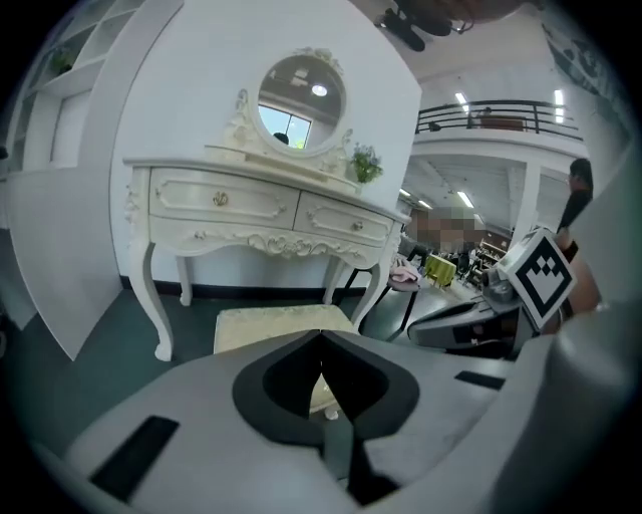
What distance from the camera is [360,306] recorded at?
76.0 cm

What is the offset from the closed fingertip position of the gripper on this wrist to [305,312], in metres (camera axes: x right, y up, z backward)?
(-0.047, -0.098, -0.284)

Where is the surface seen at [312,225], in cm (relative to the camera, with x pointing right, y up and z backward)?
(-2.3, 9.7, -45.9)

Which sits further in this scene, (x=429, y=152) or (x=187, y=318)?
(x=429, y=152)

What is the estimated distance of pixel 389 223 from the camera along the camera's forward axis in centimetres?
55.2

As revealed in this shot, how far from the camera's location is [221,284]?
833 mm

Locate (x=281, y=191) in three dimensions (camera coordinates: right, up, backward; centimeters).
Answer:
(-10.3, 17.6, -38.0)

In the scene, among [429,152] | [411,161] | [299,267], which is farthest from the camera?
[411,161]

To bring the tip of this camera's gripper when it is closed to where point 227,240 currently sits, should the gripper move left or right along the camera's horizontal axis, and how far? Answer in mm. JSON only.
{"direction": "left", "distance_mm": 253}

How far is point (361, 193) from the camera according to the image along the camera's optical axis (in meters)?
0.918

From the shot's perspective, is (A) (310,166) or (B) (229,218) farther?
(A) (310,166)

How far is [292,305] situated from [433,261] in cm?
294.4

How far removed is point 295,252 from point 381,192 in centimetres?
86.3

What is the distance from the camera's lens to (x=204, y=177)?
273 mm

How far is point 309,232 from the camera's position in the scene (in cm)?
46.5

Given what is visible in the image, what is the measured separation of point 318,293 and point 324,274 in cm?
16.2

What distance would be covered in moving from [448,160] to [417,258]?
2.971m

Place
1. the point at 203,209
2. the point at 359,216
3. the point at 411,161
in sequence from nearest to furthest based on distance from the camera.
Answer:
the point at 203,209 → the point at 359,216 → the point at 411,161

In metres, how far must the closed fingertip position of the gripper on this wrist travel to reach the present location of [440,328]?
0.123

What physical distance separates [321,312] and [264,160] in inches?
25.11

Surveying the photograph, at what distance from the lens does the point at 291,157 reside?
657mm

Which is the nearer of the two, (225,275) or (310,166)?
(310,166)

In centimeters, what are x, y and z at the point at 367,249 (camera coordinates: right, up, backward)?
(17.9, 2.8, -55.3)

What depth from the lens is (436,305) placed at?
164.4 cm

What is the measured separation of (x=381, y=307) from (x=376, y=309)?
83 mm

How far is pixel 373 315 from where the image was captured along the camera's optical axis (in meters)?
1.170

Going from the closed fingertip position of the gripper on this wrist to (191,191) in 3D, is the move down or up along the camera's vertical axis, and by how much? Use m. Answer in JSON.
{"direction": "up", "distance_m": 0.205}
